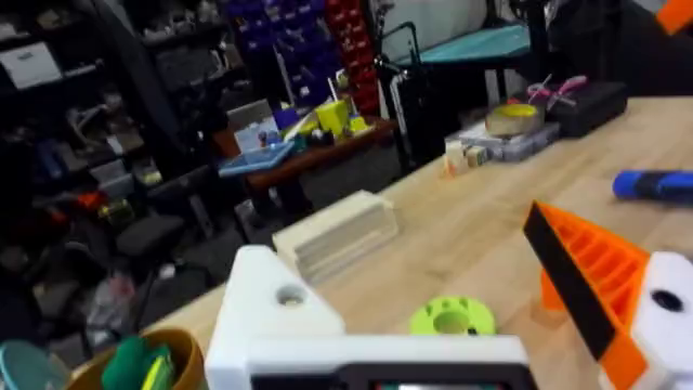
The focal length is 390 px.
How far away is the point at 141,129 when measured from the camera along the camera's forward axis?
3905 mm

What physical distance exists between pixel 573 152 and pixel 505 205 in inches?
8.31

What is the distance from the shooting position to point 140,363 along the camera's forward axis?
38.5 centimetres

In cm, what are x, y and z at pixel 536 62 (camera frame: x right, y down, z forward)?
(74.6, -52.8, 152.3)

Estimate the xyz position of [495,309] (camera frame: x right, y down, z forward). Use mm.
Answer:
(169, 123, 439)

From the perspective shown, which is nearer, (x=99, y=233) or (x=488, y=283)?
(x=488, y=283)

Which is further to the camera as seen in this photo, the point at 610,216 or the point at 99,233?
the point at 99,233

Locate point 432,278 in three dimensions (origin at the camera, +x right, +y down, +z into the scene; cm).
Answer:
(11.7, 10.5, 51.8)

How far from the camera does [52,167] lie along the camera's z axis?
12.629ft

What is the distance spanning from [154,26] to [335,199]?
8.480ft

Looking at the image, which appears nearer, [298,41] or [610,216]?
[610,216]

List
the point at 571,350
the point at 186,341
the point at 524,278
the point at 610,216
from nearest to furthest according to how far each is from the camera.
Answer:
the point at 571,350
the point at 186,341
the point at 524,278
the point at 610,216

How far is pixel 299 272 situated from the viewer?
57.3cm

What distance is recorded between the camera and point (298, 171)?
1623 mm

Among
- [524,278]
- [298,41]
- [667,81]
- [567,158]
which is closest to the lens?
[524,278]

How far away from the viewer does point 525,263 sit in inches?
19.33

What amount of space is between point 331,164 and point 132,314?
222.8 cm

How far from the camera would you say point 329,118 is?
1762mm

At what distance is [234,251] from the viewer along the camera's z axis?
284.8 centimetres

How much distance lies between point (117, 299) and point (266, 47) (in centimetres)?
249.7

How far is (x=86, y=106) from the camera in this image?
12.892 feet

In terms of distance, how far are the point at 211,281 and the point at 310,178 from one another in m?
1.549

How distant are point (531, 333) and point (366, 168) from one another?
3.229 metres
